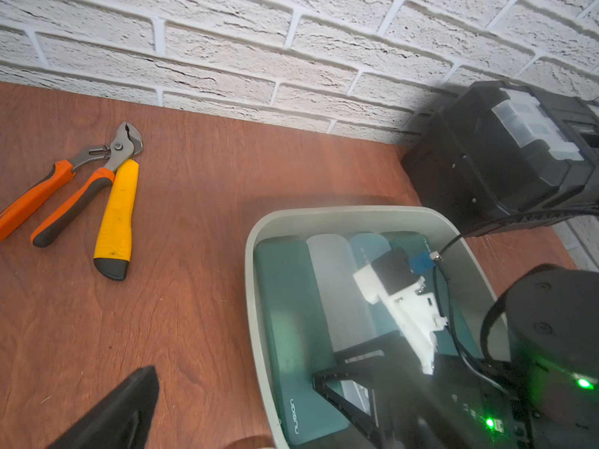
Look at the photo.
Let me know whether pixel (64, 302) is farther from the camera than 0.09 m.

yes

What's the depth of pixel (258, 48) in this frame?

~0.372 m

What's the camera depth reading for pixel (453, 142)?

~0.439 m

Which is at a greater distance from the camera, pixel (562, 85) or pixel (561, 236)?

pixel (561, 236)

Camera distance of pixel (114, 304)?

~0.253 m

